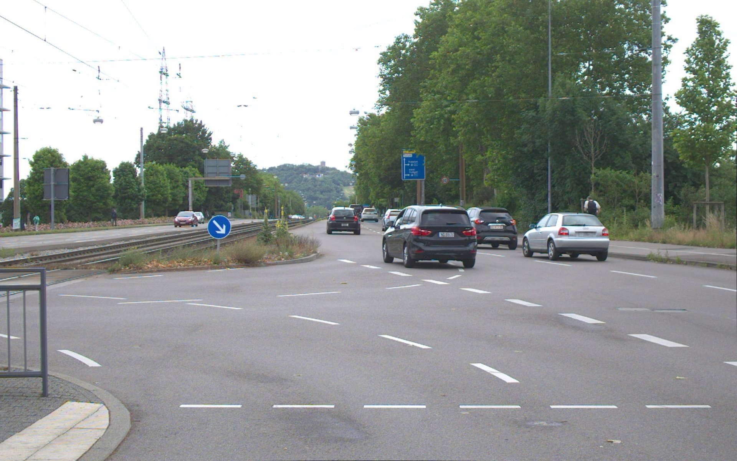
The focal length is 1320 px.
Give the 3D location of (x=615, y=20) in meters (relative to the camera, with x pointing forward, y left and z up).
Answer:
(67.58, -12.83, 10.49)

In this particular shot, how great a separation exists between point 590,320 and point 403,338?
3646 mm

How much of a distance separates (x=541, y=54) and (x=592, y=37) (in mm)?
3209

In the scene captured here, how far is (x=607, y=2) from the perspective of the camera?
66.3 metres

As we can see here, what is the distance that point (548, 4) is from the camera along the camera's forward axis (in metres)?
67.6

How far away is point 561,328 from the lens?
17355mm

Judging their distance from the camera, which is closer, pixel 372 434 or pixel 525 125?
pixel 372 434

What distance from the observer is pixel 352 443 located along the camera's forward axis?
8908 mm

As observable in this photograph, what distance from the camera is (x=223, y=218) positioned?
33.2 metres

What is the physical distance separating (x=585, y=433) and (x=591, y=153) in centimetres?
5442

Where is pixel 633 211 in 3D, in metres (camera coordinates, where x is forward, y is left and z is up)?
(56.64, -11.53, 0.60)

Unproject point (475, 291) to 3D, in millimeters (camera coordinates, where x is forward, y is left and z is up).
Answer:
(24438, -2038, -1214)

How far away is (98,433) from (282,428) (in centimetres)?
130

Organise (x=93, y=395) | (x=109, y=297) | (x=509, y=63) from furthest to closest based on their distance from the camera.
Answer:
(x=509, y=63), (x=109, y=297), (x=93, y=395)

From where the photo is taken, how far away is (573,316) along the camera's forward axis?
1928 cm

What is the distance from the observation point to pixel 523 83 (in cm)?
6662

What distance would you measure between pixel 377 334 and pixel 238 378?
4555 mm

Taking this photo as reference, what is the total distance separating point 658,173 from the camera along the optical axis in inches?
2249

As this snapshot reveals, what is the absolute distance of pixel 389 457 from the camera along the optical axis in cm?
840

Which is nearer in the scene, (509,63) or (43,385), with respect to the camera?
(43,385)

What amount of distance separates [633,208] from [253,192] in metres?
27.8

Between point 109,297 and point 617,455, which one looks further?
point 109,297

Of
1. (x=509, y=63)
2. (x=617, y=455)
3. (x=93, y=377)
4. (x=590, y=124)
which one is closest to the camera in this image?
(x=617, y=455)
